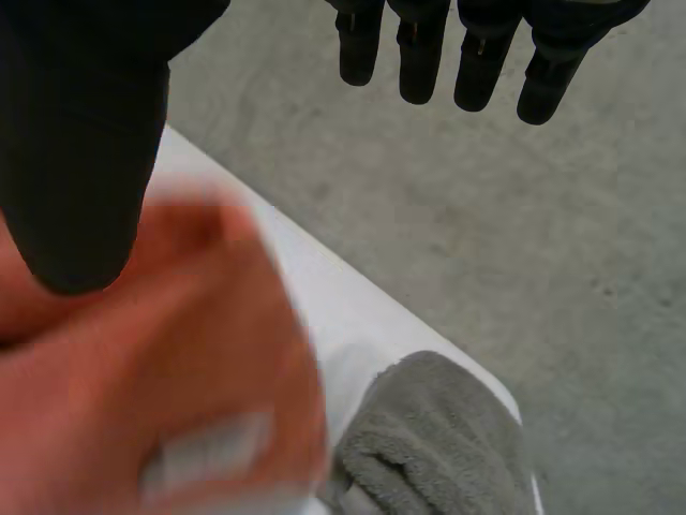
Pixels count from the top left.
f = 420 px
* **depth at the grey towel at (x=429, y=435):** 300 millimeters.
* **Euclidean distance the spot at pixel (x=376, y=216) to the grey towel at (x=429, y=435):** 421 millimeters.
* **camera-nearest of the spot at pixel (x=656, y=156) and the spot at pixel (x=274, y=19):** The spot at pixel (x=656, y=156).
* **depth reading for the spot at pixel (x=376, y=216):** 676 millimeters.
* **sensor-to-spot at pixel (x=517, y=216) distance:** 619 millimeters.
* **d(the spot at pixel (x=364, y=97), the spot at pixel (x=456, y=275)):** 308 millimeters.
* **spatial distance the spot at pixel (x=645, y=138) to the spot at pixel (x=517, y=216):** 186 millimeters.
